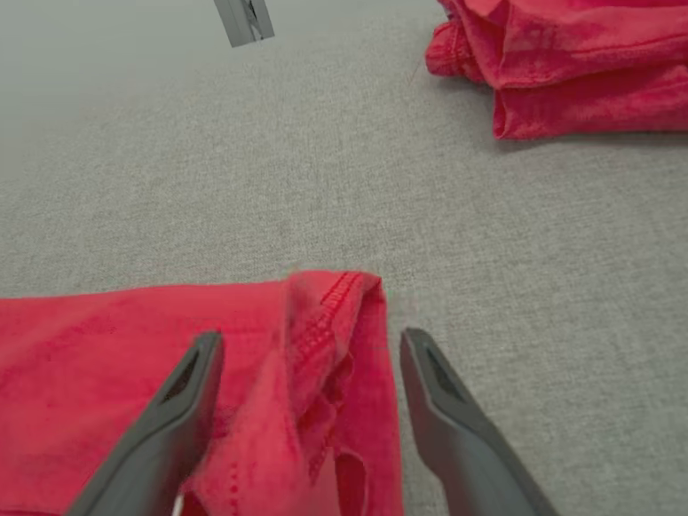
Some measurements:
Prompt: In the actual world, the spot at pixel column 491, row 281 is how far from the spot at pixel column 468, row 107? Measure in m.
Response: 0.106m

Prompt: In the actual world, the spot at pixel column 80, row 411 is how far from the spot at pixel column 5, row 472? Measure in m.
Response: 0.028m

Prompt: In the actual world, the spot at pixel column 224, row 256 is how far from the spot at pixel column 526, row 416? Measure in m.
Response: 0.130m

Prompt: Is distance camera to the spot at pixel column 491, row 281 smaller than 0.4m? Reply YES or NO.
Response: YES

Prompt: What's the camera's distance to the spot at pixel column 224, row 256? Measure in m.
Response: 0.191m

